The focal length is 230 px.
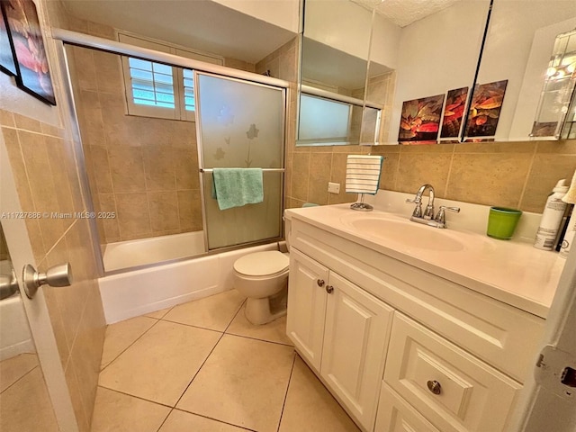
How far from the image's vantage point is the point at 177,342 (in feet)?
4.89

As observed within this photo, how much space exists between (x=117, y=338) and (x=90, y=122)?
175 cm

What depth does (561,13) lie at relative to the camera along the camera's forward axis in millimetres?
795

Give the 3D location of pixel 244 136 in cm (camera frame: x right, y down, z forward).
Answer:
(-37, -68, 198)

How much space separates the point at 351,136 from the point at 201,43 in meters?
1.67

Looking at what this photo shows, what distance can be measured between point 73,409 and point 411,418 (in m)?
1.10

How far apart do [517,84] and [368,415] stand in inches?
54.6

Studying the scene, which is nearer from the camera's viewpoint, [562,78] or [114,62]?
[562,78]

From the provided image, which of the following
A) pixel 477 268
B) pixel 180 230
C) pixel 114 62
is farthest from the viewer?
pixel 180 230

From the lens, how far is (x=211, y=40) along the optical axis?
2.03 m

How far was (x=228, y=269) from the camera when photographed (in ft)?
6.69

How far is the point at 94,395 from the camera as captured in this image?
113 cm

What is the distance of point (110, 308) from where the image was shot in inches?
63.2

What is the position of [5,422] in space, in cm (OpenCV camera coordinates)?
(-46, 34, 38)

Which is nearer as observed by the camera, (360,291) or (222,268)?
(360,291)

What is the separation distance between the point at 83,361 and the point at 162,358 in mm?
427

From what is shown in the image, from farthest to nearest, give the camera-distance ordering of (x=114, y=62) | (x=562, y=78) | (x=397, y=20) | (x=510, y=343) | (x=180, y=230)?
(x=180, y=230)
(x=114, y=62)
(x=397, y=20)
(x=562, y=78)
(x=510, y=343)

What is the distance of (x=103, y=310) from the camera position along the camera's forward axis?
1577 mm

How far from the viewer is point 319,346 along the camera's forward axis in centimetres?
114

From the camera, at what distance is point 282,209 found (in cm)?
231

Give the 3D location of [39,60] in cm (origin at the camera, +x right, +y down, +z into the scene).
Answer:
(-99, -61, 92)

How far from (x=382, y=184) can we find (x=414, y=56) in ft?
2.22

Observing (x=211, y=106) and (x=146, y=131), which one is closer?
(x=211, y=106)
